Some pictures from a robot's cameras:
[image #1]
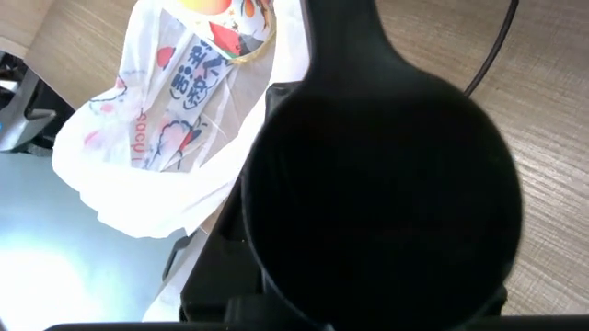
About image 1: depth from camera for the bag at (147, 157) Around 35.0 cm.
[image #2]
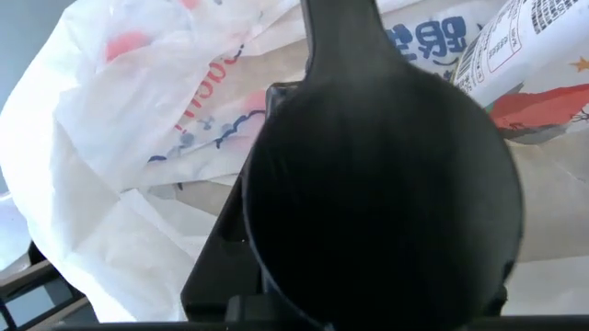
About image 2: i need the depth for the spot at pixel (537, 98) Around 12.1 cm.
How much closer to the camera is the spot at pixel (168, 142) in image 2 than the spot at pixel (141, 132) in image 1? 18.4 cm.
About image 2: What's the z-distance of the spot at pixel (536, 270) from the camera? Around 13.3 cm.
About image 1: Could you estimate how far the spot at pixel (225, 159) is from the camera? Around 23.0 cm.
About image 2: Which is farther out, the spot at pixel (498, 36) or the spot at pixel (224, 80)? The spot at pixel (224, 80).
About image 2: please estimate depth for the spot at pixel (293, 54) Around 18.1 cm.
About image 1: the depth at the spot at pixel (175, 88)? Around 35.3 cm.
